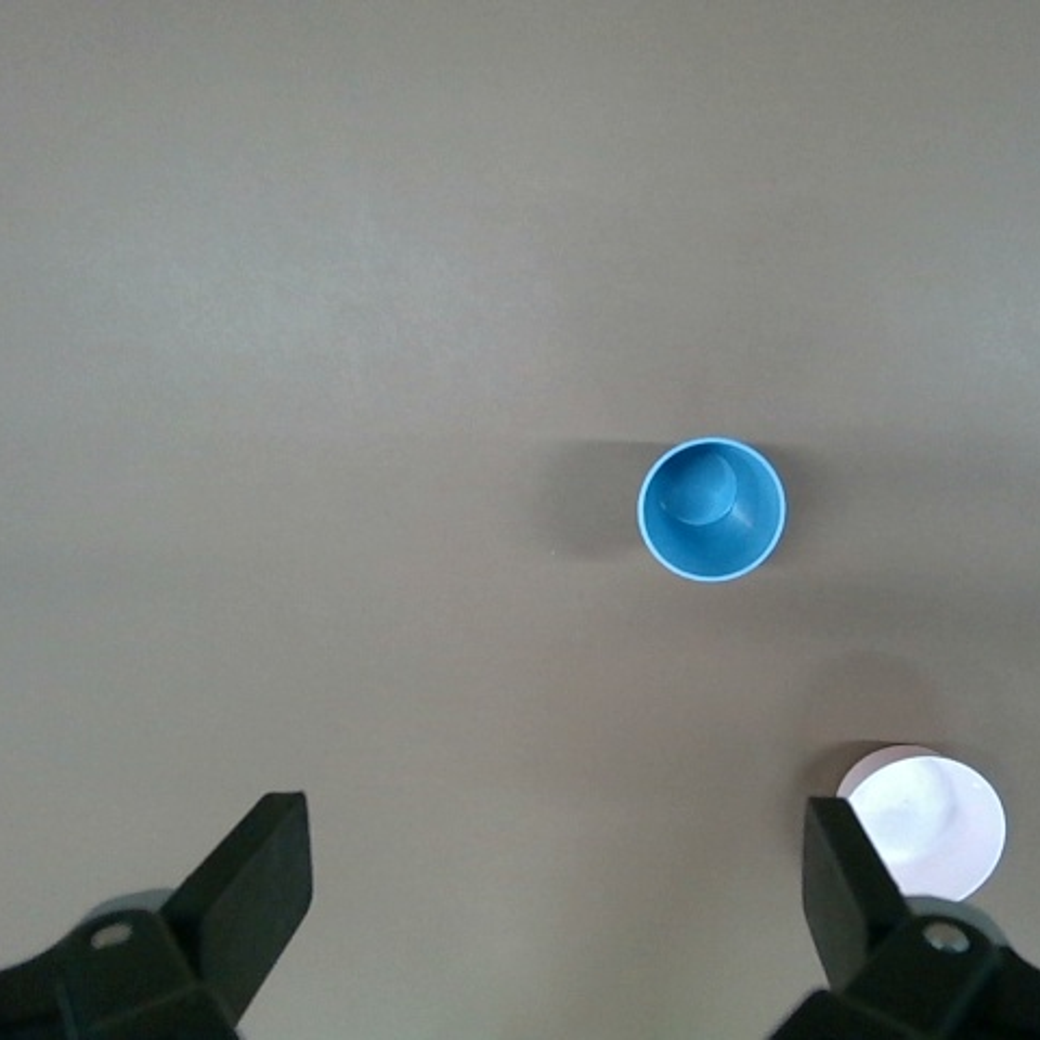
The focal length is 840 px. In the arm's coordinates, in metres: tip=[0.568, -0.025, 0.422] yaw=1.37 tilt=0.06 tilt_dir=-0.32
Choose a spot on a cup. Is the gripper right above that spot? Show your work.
Cup: at (711, 508)
Spot straight below the gripper: (598, 531)
Gap right in the picture ≈ 0.077 m
Gap up in the picture ≈ 0.016 m
Picture right, in the arm's axes = (cos(yaw), sin(yaw)) = (cos(1.37), sin(1.37)) = (0.199, 0.980)
Picture up, in the arm's axes = (-sin(yaw), cos(yaw)) = (-0.980, 0.199)
Move = gap right × picture right + gap up × picture up = 0.077 × (0.199, 0.980) + 0.016 × (-0.980, 0.199) = (0.000, 0.079) m
Goal = tip + move = (0.568, -0.025) + (0.000, 0.079) = (0.568, 0.054) m
Distance to move = √(0.000² + 0.079²) = 0.079 m
Lined up (within 0.02 m)? 0.079 ≥ 0.02, so no
